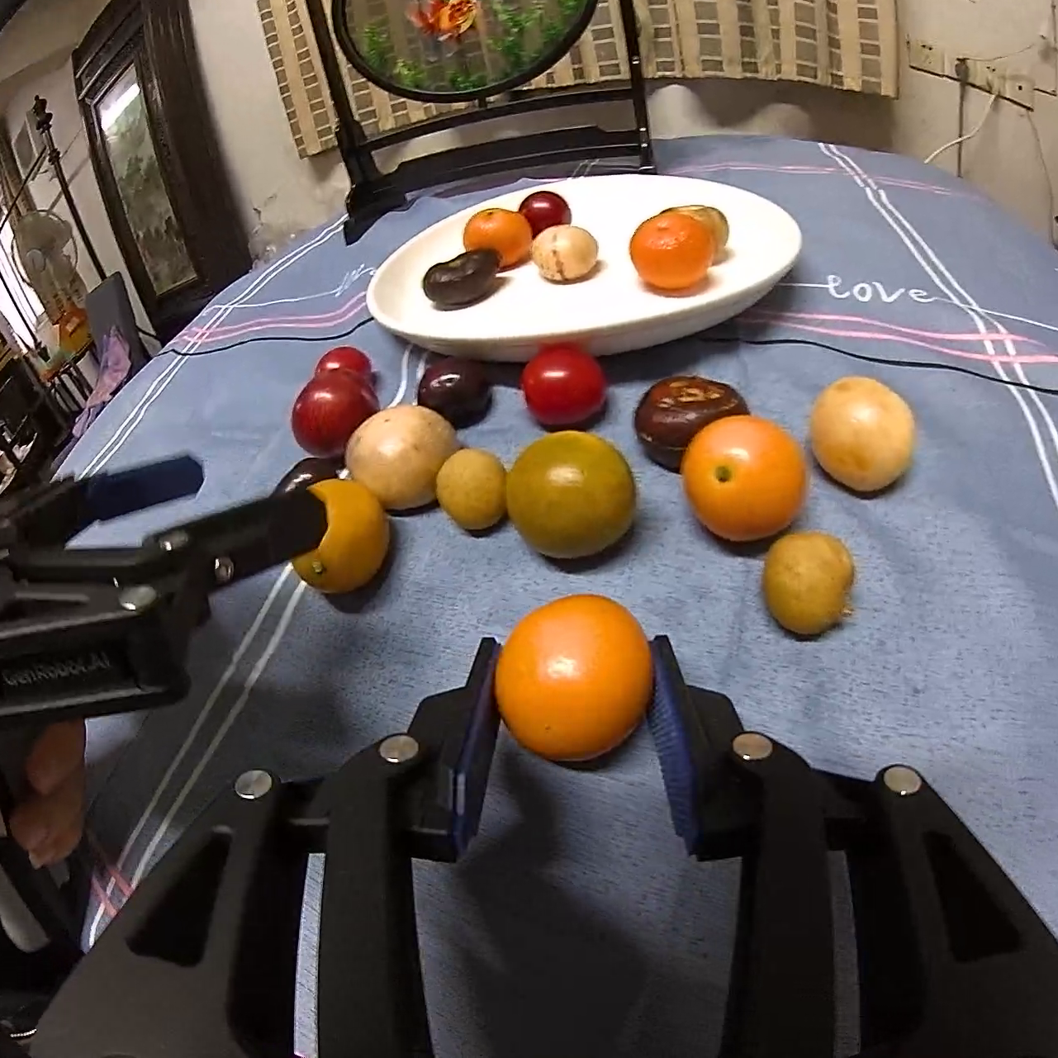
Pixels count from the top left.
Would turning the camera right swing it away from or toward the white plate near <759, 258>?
toward

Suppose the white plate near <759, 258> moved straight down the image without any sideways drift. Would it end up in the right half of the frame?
yes

